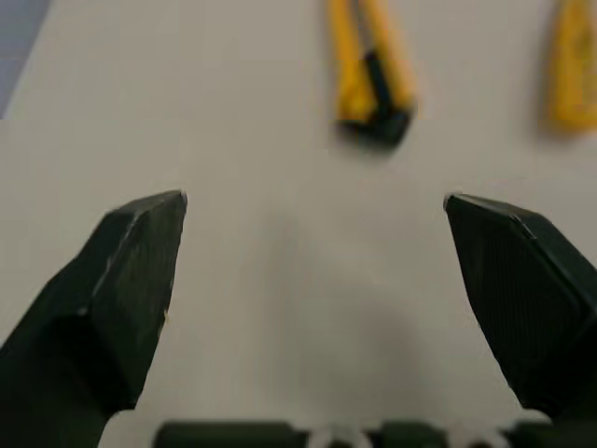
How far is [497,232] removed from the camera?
73 mm

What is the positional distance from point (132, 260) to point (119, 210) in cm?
1.2

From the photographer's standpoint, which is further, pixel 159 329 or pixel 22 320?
pixel 159 329

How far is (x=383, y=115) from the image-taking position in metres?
0.173

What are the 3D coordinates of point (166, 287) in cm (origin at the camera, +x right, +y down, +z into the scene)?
(-3.0, 1.5, 8.3)

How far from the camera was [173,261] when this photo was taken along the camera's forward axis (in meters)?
0.090

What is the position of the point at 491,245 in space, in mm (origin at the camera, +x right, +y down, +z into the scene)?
(40, 5, 76)

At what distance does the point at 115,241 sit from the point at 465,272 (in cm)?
7.6

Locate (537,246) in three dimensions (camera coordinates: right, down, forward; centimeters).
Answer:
(4.2, 0.4, 6.3)

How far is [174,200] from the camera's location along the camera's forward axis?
90 millimetres

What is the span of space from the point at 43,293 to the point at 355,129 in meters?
0.152

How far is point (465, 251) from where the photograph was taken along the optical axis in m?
0.088

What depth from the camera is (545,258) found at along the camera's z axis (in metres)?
0.061

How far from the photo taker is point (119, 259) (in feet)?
0.199

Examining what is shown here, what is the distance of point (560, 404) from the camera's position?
0.201ft

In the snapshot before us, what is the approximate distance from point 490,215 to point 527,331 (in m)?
0.024

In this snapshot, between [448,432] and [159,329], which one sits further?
[159,329]

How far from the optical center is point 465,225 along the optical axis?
87mm

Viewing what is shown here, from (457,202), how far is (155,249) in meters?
0.072
